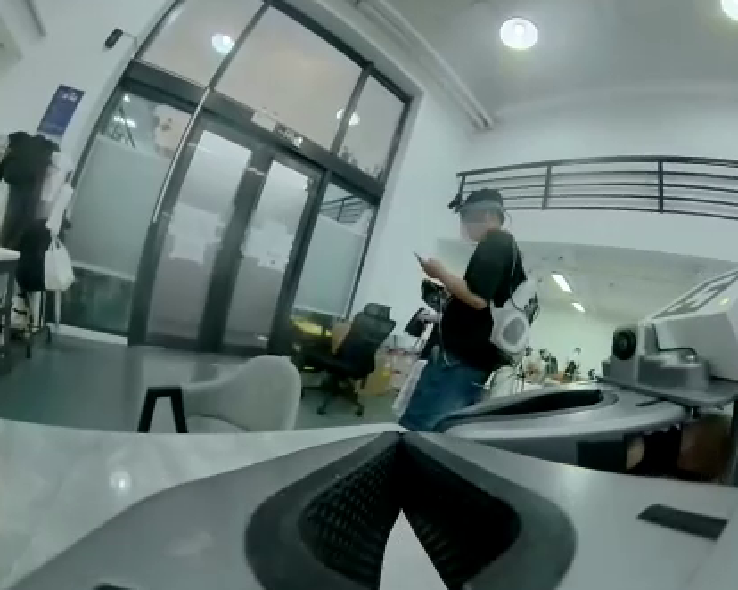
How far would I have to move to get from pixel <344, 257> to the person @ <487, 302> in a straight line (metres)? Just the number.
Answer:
2.73
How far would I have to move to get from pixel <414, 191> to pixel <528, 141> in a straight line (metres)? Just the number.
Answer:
1.98
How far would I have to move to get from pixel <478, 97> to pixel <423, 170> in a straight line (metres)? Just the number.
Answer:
1.80
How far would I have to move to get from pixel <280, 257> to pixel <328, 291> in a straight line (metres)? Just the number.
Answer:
0.78
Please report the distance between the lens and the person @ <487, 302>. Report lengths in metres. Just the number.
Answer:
1.05
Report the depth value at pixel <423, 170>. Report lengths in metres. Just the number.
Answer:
3.76
